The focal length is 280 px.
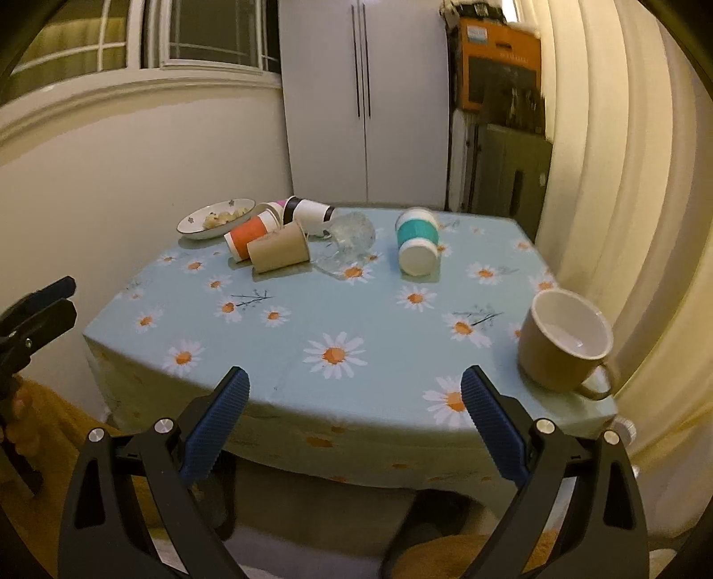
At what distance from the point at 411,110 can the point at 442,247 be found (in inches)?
52.09

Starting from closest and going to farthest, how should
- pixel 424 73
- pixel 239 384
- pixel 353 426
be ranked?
pixel 239 384 < pixel 353 426 < pixel 424 73

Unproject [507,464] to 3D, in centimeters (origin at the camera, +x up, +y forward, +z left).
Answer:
(-5.3, 6.3, -4.8)

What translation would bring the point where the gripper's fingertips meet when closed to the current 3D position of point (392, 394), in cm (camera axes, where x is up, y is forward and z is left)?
(-5.5, 11.0, -3.5)

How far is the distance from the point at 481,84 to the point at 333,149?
98.3cm

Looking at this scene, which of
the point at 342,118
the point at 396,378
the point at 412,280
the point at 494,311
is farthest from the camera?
the point at 342,118

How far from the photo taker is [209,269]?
44.3cm

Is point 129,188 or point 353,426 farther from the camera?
point 129,188

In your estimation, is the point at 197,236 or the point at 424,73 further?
the point at 424,73

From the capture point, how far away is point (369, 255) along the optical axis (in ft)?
1.457

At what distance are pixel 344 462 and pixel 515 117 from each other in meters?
1.303

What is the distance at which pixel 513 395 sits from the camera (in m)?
0.221

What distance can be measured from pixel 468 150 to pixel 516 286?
111.0 cm

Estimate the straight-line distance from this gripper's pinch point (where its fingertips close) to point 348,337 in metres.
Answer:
0.172

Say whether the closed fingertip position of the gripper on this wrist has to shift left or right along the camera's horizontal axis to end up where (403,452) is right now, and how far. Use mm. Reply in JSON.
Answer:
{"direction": "right", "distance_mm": 49}

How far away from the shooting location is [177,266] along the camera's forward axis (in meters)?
0.462

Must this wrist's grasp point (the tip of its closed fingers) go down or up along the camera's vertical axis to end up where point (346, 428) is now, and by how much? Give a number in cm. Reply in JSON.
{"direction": "down", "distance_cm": 8.3}

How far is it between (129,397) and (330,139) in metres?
1.660

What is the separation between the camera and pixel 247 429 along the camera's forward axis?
0.287 metres

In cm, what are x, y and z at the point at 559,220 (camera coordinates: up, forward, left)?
(33.9, 93.6, -92.6)

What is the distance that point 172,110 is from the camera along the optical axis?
25.54 inches

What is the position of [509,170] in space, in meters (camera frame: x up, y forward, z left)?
(0.550, 0.968, -0.682)

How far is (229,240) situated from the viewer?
1.366ft

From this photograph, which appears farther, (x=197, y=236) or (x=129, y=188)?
(x=129, y=188)

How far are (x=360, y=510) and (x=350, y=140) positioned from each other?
1754 millimetres

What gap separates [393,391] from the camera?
0.242 meters

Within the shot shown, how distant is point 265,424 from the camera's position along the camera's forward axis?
0.263m
